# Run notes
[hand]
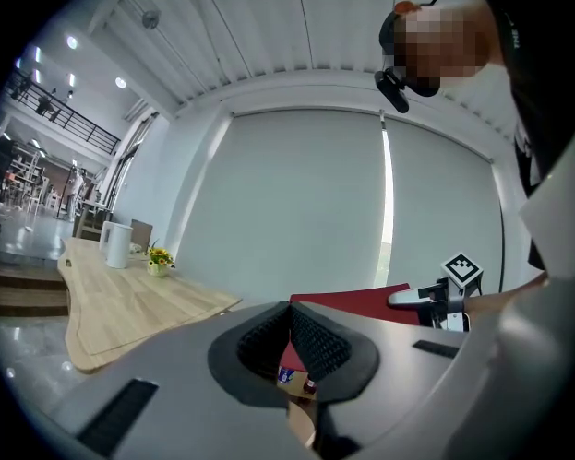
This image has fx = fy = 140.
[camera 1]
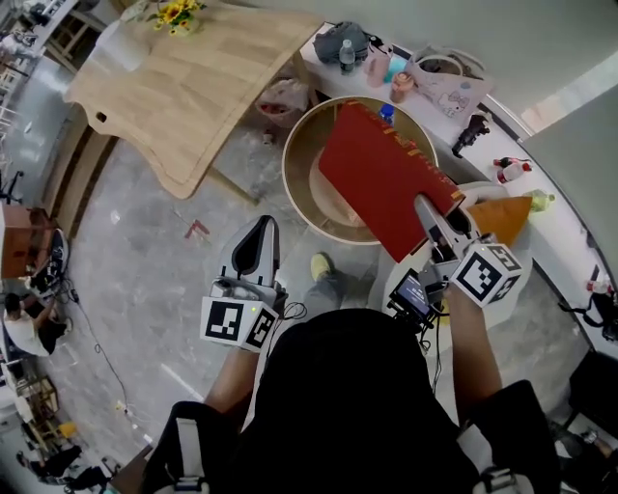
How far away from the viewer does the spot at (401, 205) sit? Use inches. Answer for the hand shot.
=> I'd say 34.0 inches.
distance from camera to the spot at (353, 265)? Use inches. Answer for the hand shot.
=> The camera is 35.1 inches from the spot at (353, 265).
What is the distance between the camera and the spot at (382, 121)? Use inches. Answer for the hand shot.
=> About 39.9 inches from the camera.
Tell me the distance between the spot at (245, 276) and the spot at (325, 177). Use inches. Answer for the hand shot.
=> 38.7 inches or so.
